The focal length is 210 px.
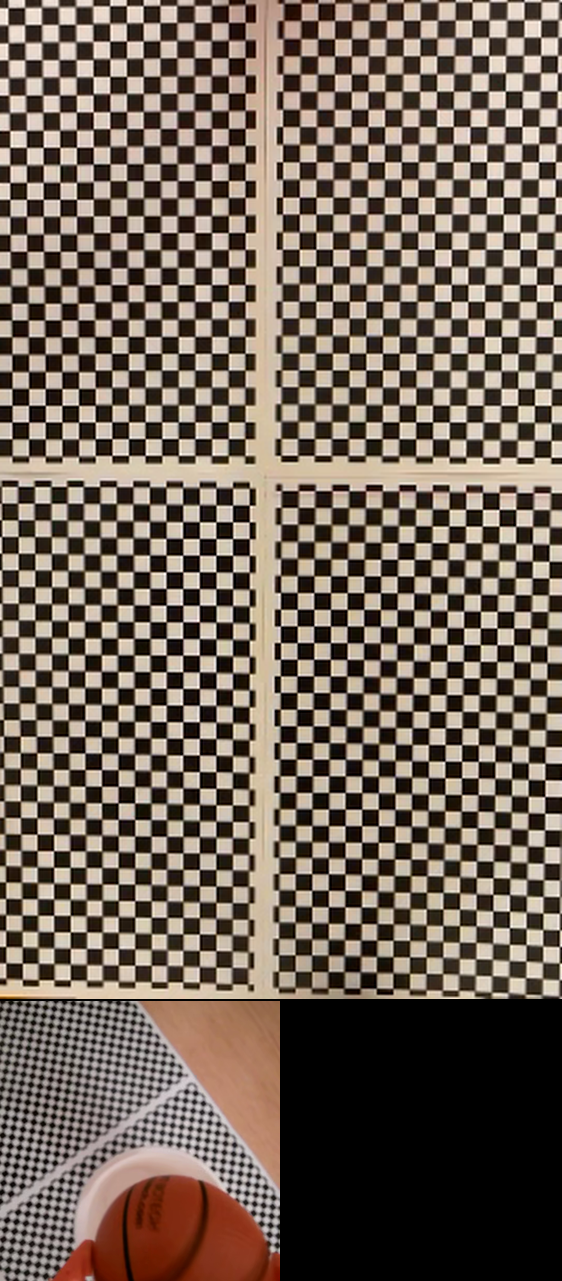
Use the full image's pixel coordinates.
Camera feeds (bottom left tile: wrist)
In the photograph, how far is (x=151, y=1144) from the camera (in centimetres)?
22.0

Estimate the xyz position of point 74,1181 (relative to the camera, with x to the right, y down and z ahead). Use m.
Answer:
(-0.067, 0.041, 0.208)

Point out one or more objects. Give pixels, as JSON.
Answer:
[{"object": "cup", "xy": [125, 1162]}, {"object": "orange-brown basketball", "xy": [180, 1230]}]

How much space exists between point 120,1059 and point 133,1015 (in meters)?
0.05

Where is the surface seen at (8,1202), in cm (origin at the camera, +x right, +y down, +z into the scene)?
(-13.1, 6.1, 19.7)

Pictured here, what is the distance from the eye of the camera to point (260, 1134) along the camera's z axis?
0.24 m

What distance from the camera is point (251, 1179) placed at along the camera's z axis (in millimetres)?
231

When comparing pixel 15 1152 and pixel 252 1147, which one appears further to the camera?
pixel 252 1147

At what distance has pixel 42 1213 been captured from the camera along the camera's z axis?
201mm

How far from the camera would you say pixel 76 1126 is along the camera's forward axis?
0.21 m

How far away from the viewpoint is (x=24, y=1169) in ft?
0.66

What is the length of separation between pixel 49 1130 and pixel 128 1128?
0.08 meters

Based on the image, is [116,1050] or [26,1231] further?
[116,1050]

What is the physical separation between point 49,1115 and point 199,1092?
0.525 feet

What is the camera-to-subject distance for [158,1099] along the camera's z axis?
0.741 ft

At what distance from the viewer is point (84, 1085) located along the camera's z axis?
0.22m

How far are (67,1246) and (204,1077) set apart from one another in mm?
225
